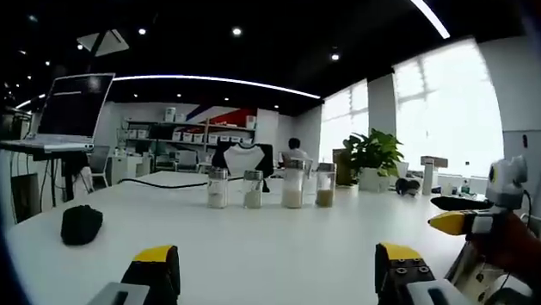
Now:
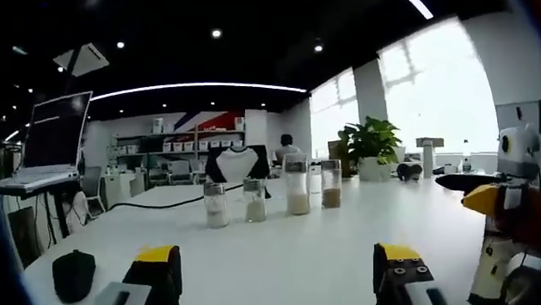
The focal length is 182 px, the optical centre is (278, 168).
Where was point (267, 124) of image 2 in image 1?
[277, 126]
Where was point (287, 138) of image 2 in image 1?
[295, 142]
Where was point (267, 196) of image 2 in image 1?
[266, 190]
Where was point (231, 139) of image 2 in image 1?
[241, 136]
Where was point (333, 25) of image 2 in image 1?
[352, 35]
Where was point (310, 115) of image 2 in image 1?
[321, 122]
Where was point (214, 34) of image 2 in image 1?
[234, 31]
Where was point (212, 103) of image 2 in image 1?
[226, 99]
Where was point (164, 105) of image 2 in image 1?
[179, 95]
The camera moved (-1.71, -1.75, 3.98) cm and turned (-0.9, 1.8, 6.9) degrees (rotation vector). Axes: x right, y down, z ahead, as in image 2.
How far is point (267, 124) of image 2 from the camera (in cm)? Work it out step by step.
Same point in image 1: (277, 126)
Lens distortion: small
With the camera's turn undone = (277, 126) rotated by (0.9, -1.8, -6.9) degrees = (266, 124)
Shift in x = 266 − 267 = -1 px, too small to triangulate
Estimated depth ≈ 554.1 cm
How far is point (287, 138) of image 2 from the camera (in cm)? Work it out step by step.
Same point in image 1: (295, 142)
Lens distortion: small
With the camera's turn undone = (295, 142) rotated by (0.9, -1.8, -6.9) degrees = (286, 138)
Shift in x = 286 − 287 = -1 px, too small to triangulate
Estimated depth ≈ 299.3 cm
